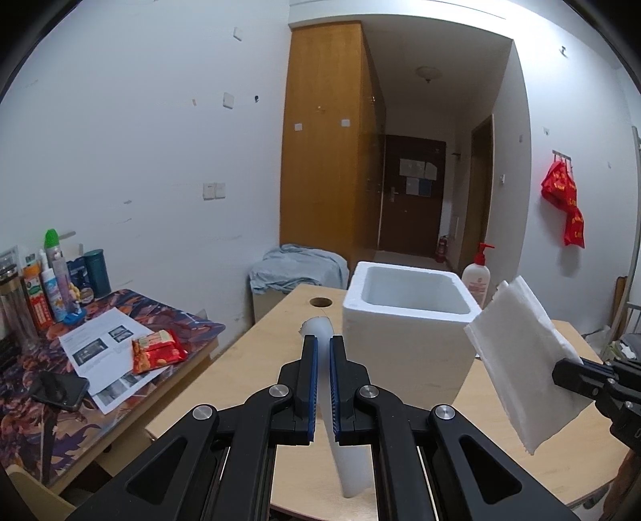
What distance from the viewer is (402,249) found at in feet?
13.66

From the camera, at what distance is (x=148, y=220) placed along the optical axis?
2.597ft

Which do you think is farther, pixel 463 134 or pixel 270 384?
pixel 463 134

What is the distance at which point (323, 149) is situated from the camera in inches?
64.15

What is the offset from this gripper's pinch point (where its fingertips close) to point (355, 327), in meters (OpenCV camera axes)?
(0.038, 0.019, 0.140)

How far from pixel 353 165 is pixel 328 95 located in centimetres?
60.5

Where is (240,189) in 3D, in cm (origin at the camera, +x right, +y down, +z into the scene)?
(-48.8, -53.9, 135.6)

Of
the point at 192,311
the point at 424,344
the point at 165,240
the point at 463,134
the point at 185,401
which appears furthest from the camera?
the point at 463,134

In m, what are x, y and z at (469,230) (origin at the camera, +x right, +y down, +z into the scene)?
(1.859, -0.612, 2.676)

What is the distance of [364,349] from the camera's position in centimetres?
27.9

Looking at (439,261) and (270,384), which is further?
(439,261)

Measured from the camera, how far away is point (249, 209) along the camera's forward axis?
4.904 feet

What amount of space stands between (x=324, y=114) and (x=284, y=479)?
195.8 cm

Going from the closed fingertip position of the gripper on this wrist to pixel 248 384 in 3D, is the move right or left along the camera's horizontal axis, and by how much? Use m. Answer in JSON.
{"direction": "left", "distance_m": 0.115}

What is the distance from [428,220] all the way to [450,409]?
4.31 meters

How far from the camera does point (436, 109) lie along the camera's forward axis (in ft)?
9.77

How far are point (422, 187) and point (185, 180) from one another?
3.78 m

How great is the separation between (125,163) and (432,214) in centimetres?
416.5

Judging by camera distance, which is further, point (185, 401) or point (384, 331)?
point (185, 401)

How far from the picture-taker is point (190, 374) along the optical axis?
39.1cm

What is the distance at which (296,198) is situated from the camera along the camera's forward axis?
1824mm

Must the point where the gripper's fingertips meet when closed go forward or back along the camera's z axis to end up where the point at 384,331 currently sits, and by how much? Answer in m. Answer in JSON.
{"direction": "forward", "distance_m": 0.133}

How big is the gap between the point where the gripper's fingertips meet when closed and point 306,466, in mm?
207

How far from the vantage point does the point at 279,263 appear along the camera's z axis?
1.68 meters

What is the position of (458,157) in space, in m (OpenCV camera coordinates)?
(2.157, -1.924, 3.133)

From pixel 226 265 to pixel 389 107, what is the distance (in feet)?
12.82

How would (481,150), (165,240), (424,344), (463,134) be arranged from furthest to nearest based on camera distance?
(463,134), (481,150), (165,240), (424,344)
